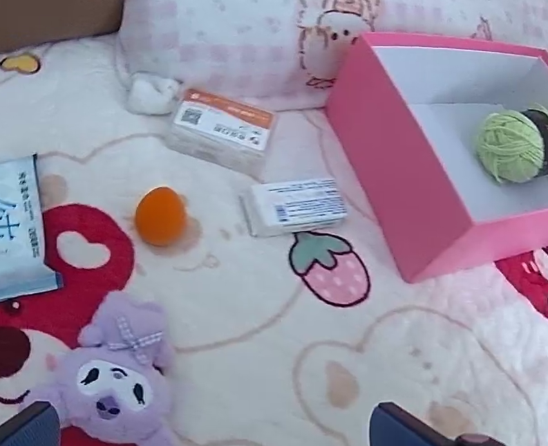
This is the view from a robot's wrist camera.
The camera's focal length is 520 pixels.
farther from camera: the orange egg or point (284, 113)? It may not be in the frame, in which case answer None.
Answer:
That's point (284, 113).
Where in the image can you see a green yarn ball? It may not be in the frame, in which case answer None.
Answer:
(514, 145)
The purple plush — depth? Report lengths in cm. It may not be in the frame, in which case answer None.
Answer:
It's about 29.9 cm away.
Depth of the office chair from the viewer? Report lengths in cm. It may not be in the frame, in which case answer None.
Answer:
None
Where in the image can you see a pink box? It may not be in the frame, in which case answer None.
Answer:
(386, 159)
